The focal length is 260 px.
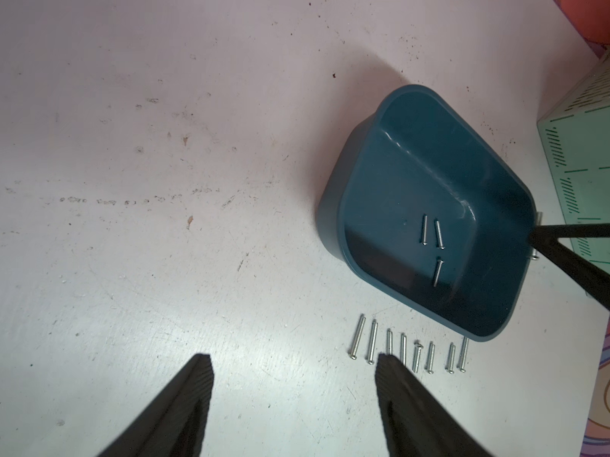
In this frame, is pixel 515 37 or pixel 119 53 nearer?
pixel 119 53

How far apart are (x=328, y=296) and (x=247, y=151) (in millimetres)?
158

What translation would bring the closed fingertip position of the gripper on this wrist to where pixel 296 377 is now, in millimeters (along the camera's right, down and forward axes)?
(-5, 91, 163)

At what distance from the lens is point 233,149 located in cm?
22.1

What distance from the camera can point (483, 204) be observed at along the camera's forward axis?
1.092 ft

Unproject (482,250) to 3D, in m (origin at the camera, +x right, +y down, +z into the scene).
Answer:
(0.224, 0.025, 0.339)

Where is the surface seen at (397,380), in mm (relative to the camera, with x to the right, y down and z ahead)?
(28, 43, 80)

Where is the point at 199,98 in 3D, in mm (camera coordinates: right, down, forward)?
(-89, -101, 207)

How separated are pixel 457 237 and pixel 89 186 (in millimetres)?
389

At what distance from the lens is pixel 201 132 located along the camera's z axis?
0.686ft

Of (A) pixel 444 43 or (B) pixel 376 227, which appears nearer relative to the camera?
(B) pixel 376 227

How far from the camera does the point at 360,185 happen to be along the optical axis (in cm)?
27.5

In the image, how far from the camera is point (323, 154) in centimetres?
25.7

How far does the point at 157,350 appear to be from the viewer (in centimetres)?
20.5

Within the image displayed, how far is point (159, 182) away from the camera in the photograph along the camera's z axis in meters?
0.198

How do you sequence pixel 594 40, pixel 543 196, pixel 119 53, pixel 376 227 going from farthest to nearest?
1. pixel 594 40
2. pixel 543 196
3. pixel 376 227
4. pixel 119 53

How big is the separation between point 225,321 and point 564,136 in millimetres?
514

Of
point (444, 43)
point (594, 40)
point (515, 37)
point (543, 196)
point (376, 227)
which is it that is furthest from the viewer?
point (594, 40)

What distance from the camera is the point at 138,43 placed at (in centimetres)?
18.7

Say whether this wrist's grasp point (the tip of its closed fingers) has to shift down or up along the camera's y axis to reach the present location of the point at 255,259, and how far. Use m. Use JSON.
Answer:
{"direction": "up", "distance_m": 0.023}

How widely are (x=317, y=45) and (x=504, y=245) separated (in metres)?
0.303

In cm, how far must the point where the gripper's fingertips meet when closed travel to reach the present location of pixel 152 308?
16.0

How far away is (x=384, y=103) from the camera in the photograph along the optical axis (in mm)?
205

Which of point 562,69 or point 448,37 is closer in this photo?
point 448,37

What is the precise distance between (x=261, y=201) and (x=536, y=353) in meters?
0.501

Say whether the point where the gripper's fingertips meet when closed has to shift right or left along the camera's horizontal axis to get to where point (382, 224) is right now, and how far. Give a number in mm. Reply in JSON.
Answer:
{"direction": "right", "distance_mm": 91}

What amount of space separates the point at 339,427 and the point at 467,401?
207mm
